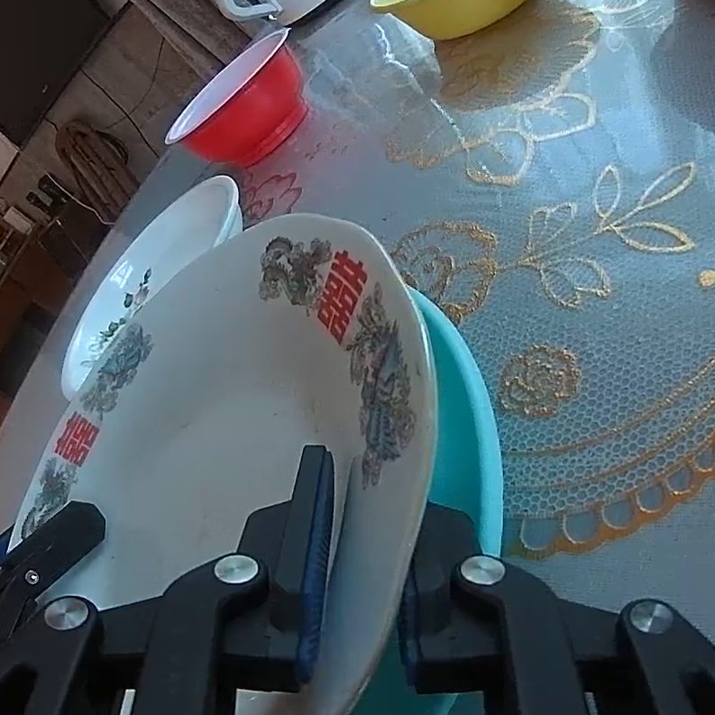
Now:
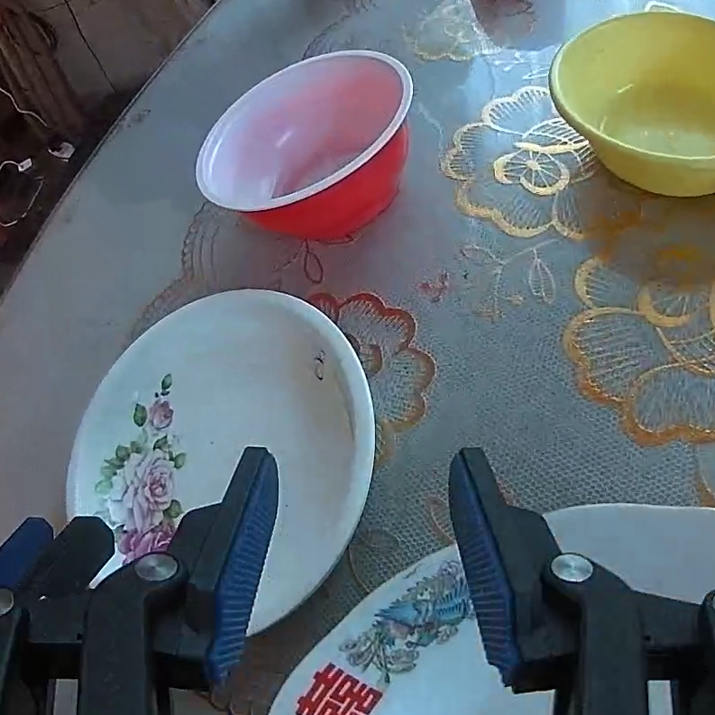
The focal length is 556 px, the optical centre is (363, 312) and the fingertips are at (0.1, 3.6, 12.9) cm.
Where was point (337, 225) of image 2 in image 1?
[256, 142]
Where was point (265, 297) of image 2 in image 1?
[192, 194]
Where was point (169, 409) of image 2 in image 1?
[132, 303]
